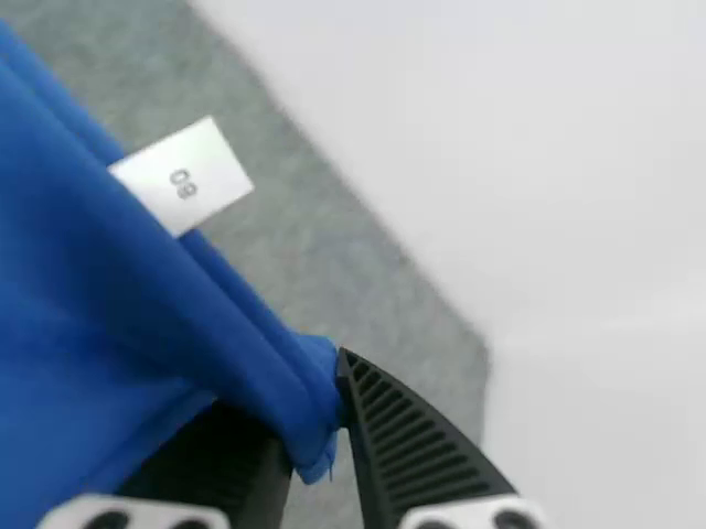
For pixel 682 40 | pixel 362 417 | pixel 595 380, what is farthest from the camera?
pixel 595 380

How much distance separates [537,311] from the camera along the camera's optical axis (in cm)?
53.0

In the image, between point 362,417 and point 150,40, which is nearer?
point 362,417

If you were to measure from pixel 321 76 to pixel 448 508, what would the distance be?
16.42 inches

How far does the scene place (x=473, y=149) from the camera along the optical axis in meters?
0.438

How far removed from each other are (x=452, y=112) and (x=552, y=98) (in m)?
0.077

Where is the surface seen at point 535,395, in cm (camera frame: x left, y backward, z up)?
(-18.5, -49.5, -13.3)

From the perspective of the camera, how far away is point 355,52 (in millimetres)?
419

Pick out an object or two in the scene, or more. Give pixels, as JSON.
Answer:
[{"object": "white tag", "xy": [182, 177]}]

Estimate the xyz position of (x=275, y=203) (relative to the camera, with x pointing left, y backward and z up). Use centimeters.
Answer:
(5.4, -37.0, 4.2)

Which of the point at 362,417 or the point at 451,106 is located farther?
the point at 451,106

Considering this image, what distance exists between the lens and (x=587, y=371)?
1.580 feet

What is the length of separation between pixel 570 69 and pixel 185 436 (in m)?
0.383

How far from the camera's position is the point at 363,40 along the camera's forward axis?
0.411 meters

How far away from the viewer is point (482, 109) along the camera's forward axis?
16.29 inches

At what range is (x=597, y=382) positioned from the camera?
46.6cm

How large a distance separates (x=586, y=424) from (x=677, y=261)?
164mm

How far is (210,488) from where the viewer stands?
80 mm
